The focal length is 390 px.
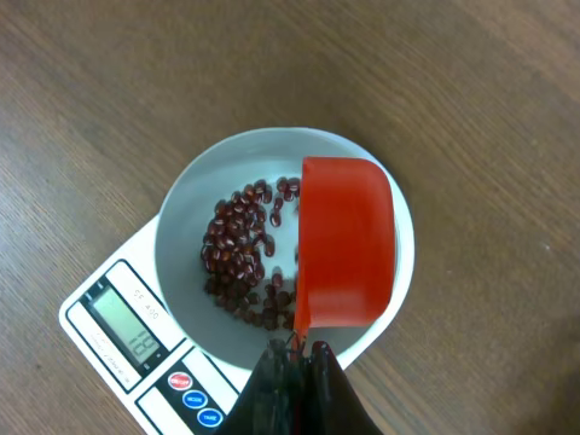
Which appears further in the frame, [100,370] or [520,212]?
[520,212]

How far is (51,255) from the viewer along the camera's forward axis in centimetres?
28.4

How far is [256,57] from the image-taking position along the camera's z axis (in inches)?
11.91

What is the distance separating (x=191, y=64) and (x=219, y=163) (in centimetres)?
13.5

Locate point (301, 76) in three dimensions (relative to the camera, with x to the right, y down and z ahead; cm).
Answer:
(0.9, -10.7, 29.8)

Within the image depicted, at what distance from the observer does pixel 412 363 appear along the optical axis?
0.261m

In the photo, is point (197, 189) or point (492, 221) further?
point (492, 221)

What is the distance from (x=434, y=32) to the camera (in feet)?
0.987

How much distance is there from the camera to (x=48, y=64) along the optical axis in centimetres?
30.8

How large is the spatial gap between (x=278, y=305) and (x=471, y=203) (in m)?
0.158

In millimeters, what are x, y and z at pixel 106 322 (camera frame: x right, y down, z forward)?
(-118, 67, 257)

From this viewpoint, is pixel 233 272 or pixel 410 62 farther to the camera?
pixel 410 62

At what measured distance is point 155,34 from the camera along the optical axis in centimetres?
30.9

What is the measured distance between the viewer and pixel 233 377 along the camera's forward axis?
243 millimetres

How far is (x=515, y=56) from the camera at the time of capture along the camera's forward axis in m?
0.295

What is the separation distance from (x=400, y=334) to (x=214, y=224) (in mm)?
146

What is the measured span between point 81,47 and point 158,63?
0.063m

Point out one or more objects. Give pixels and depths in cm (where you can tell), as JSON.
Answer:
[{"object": "white bowl", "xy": [183, 230], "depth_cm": 21.0}, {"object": "beans", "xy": [238, 247], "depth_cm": 22.6}, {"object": "orange-red scoop", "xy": [343, 242]}]
